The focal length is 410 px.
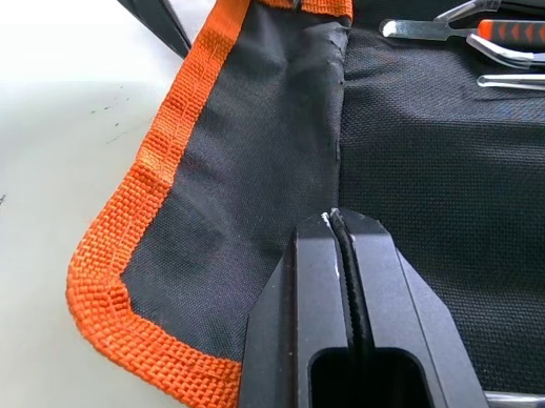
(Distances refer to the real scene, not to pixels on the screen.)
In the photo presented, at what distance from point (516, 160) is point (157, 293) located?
9.4 centimetres

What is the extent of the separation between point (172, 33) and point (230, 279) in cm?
9.3

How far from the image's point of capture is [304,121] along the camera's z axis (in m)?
0.123

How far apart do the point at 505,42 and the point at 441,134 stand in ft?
0.181

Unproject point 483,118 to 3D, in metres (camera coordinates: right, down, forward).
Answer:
(0.061, -0.025, 0.115)

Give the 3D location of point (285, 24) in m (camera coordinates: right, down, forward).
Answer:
(0.005, -0.067, 0.152)

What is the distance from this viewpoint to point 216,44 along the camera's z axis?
0.137 meters

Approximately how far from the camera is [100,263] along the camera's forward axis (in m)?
0.092

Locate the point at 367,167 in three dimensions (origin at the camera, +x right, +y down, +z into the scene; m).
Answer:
(0.026, -0.010, 0.111)

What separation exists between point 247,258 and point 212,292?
12mm

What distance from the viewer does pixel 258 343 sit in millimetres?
61

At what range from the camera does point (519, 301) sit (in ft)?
0.285

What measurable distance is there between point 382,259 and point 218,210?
50mm

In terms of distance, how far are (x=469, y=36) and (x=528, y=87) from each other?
0.030 meters

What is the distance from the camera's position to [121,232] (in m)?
0.098

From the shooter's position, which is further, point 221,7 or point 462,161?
point 221,7

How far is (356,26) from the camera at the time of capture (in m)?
0.154

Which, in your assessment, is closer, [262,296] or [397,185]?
[262,296]

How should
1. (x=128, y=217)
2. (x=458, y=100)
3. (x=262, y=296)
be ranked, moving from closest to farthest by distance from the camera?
(x=262, y=296) → (x=128, y=217) → (x=458, y=100)

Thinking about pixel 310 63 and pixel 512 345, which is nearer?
pixel 512 345

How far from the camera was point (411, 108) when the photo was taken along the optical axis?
0.119 m

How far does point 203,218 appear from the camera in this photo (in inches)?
4.13

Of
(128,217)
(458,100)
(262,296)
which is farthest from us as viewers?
(458,100)
